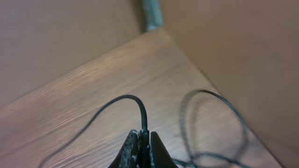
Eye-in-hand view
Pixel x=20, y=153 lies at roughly 356mm from the camera.
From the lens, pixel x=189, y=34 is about 339mm away.
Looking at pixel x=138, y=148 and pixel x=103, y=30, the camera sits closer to pixel x=138, y=148.
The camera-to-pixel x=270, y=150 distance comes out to 243mm.
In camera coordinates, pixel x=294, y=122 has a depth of 177mm.
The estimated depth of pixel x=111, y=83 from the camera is 403mm.
